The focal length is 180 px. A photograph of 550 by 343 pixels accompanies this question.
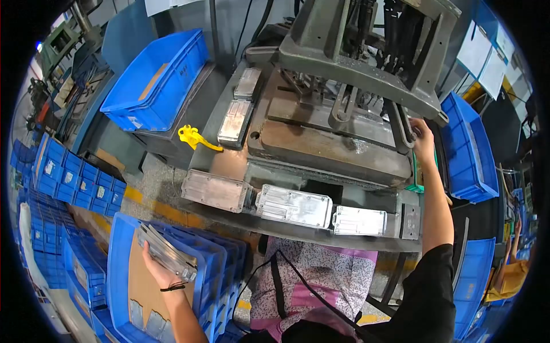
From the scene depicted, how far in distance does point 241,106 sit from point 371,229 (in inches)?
20.62

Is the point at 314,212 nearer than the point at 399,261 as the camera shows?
Yes

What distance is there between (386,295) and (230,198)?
3.570 feet

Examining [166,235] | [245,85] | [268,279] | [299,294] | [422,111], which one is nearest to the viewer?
[422,111]

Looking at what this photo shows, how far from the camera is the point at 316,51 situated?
0.776 ft

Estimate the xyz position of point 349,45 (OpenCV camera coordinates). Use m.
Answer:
(0.184, -0.321, 0.326)

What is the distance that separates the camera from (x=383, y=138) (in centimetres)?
40.1

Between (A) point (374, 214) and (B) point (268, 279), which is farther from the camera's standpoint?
(B) point (268, 279)

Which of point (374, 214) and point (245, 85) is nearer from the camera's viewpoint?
point (374, 214)

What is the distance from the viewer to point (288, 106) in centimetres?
42.1

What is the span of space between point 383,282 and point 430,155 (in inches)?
45.40

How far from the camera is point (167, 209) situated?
3.726ft

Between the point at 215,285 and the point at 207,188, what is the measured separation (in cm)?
35.0

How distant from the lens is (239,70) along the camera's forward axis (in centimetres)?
57.6

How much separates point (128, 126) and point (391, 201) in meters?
1.128

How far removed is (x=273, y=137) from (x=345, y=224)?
27.2cm

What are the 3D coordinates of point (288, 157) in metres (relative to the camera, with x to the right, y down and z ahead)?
(0.031, -0.038, 0.428)

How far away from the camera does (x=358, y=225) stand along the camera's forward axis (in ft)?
1.288

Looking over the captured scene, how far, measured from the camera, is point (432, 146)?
0.314 m

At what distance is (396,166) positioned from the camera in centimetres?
37.1

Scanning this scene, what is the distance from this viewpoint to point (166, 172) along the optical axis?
125.1cm

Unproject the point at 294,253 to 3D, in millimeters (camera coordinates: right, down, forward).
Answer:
(63, 267, 538)

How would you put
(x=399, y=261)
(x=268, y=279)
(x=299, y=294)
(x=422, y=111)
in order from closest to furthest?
(x=422, y=111)
(x=299, y=294)
(x=268, y=279)
(x=399, y=261)
